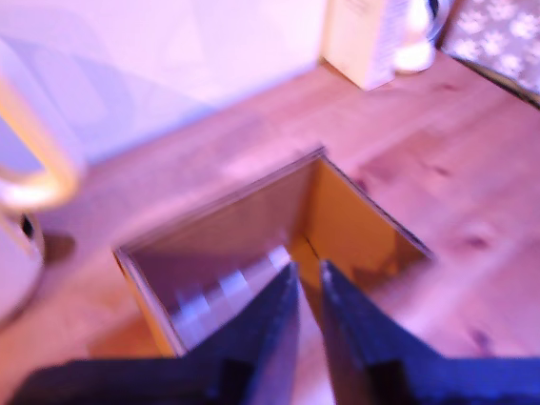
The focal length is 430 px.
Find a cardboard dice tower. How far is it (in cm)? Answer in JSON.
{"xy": [194, 271], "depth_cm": 33.0}
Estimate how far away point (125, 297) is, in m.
0.386
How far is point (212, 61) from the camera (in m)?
0.554
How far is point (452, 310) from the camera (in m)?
0.404
